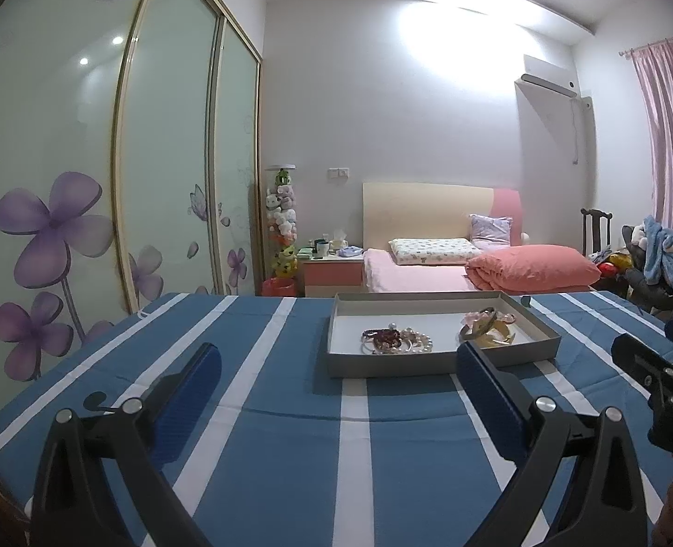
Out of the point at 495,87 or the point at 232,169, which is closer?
the point at 232,169

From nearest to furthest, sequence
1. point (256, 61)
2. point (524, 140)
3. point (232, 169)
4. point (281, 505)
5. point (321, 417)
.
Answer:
1. point (281, 505)
2. point (321, 417)
3. point (232, 169)
4. point (256, 61)
5. point (524, 140)

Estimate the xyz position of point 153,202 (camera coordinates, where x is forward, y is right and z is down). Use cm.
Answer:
(99.1, -76.8, -29.3)

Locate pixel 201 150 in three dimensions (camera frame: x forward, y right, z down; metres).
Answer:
(1.361, -0.759, -0.680)

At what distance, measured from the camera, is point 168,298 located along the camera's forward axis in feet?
1.888

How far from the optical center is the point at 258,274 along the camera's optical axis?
2.377m

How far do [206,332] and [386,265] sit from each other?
1600 millimetres

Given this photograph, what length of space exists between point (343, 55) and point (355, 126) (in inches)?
29.07

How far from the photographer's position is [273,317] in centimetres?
49.3

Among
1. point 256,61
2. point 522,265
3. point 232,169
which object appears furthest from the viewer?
point 256,61

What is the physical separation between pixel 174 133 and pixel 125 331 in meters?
1.083

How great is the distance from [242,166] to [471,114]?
201.4 centimetres

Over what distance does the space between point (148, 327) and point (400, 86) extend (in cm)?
252.2

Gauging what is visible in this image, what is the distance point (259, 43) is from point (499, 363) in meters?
2.825

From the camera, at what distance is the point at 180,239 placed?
4.056 ft

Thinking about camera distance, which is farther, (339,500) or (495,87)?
(495,87)

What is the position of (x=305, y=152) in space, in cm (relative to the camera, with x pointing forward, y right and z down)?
(224.4, -26.6, -101.9)

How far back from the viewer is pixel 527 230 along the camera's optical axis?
2.286 m

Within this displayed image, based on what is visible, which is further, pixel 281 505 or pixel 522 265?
pixel 522 265

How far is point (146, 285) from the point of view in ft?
3.175

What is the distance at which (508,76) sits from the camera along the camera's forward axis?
6.282ft

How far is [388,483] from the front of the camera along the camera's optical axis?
178 mm

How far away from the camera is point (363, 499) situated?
0.164 m
